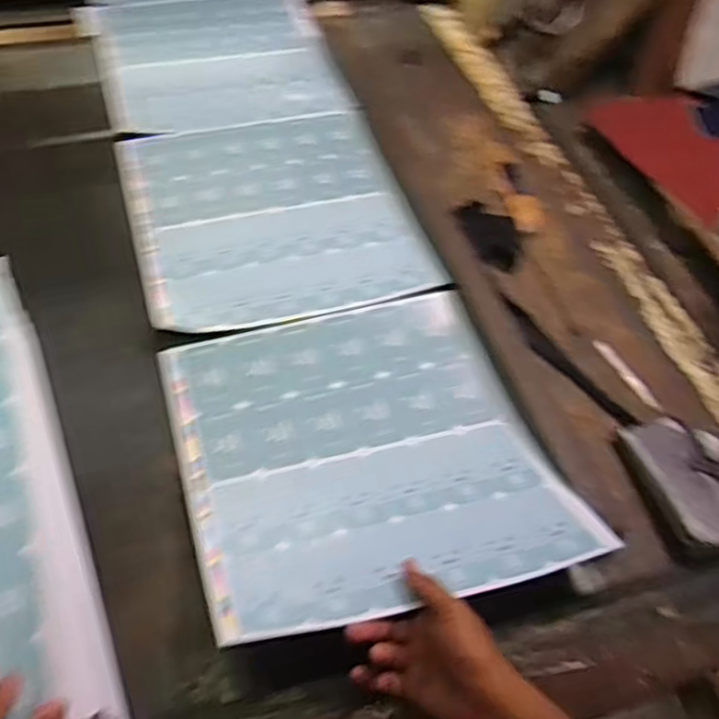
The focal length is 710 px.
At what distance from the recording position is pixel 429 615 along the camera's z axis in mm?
565

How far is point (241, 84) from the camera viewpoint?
1146mm

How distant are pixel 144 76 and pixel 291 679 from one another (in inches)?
37.03

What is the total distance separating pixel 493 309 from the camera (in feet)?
2.835

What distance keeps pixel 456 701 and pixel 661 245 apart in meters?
1.949

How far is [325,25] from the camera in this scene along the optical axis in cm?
131.3

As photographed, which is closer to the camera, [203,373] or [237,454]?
[237,454]

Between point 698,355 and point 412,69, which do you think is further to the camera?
point 412,69

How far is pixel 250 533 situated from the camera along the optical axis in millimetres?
653

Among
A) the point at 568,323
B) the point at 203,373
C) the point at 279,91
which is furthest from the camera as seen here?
the point at 279,91

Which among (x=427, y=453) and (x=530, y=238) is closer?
(x=427, y=453)

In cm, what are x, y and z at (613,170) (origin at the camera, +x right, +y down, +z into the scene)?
(81.3, -60.4, 226.3)

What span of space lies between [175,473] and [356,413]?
20.7 cm

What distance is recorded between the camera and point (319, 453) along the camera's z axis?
74.7 centimetres

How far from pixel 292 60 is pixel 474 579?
938 mm

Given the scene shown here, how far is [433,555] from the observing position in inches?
25.23

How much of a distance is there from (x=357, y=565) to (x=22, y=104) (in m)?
0.843

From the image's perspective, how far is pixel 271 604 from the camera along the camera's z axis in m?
0.587

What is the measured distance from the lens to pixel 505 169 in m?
1.065

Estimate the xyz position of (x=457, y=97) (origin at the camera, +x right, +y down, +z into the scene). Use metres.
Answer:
(0.164, -0.441, 1.189)

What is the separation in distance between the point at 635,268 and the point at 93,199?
2.427ft

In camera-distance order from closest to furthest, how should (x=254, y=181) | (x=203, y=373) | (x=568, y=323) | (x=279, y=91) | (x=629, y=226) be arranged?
1. (x=203, y=373)
2. (x=568, y=323)
3. (x=254, y=181)
4. (x=279, y=91)
5. (x=629, y=226)

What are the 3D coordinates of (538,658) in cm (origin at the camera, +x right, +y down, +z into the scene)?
(15.8, 26.4, 62.4)
